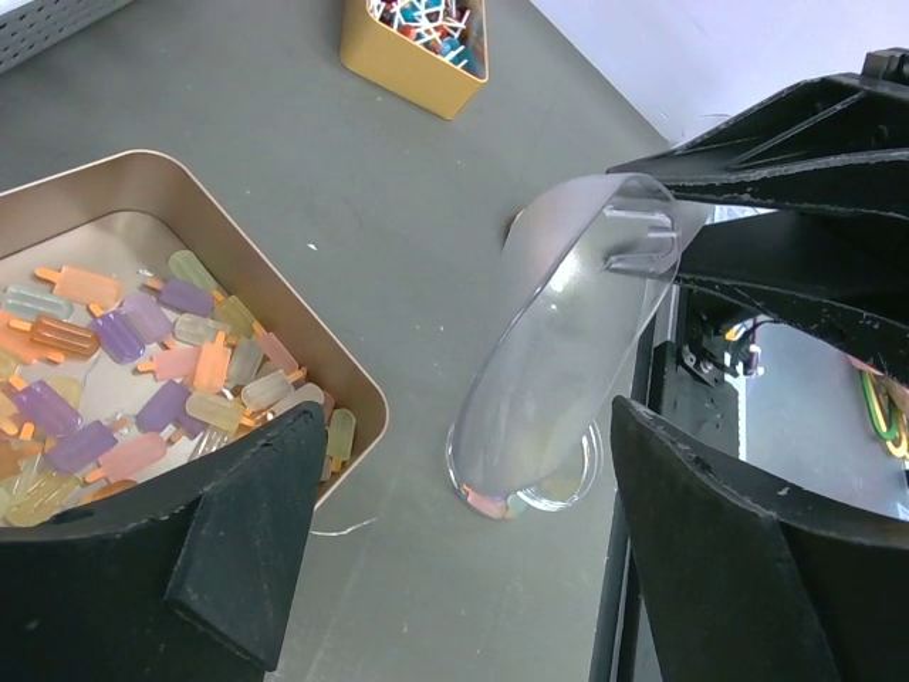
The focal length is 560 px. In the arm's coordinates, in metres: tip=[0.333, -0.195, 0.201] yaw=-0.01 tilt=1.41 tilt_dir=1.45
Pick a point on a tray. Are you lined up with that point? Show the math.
Tray: pixel (111, 216)
Where the gripper would land, going straight down: (275, 524)
Error right in the picture ≈ -0.116 m
Error up in the picture ≈ 0.144 m
Picture right, in the arm's axes = (cos(yaw), sin(yaw)) = (cos(-0.01), sin(-0.01)) = (1.000, -0.010)
Picture up, in the arm's axes = (-sin(yaw), cos(yaw)) = (0.010, 1.000)
Move = error right · picture right + error up · picture up = -0.116 · (1.000, -0.010) + 0.144 · (0.010, 1.000) = (-0.115, 0.145) m
New position = tip + move = (0.333, -0.195) + (-0.115, 0.145) = (0.218, -0.050) m
Length of the move = √((-0.115)² + 0.145²) = 0.185 m
Lined up (within 0.02 m)? 0.185 ≥ 0.02, so no
